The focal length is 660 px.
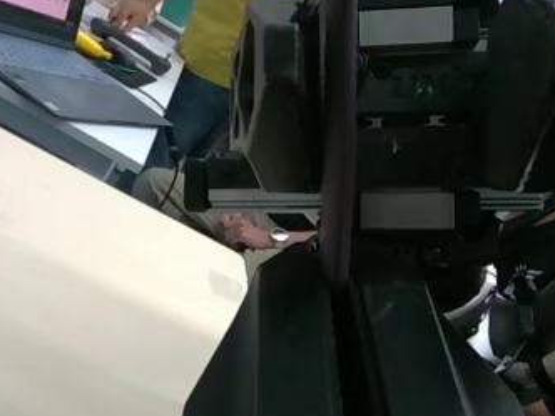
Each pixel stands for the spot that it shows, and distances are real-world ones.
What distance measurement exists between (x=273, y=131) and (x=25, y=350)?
0.338m

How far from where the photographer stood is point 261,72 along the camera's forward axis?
0.267ft

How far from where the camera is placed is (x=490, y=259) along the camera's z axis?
143mm

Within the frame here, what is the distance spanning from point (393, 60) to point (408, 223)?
3.2 centimetres

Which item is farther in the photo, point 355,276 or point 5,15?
point 5,15

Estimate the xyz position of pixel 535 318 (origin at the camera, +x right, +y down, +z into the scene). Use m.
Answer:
(0.142, 0.060, 0.361)

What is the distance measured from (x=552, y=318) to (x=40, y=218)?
1.255 feet

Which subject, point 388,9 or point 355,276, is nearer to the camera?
point 355,276

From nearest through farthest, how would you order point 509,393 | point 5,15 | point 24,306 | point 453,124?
1. point 509,393
2. point 453,124
3. point 24,306
4. point 5,15

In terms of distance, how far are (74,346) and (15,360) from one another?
0.154 ft

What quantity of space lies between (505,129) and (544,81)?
0.049 feet

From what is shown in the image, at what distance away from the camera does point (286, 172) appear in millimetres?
90

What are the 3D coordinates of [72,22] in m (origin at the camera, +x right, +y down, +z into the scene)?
(-0.399, -0.362, 1.275)

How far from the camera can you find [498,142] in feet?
0.322

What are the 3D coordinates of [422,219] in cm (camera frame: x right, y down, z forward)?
(2.8, 0.2, 12.8)

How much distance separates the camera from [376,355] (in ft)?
0.216

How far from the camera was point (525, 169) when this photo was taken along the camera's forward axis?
9.1 cm

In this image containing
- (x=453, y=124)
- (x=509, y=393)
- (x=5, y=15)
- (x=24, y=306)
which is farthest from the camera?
(x=5, y=15)

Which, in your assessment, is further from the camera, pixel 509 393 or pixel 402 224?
pixel 402 224

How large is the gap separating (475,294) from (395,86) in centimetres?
12.0

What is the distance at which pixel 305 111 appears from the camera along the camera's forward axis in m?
0.083

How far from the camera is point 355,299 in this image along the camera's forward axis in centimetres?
7.4

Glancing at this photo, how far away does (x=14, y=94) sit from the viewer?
37.08 inches
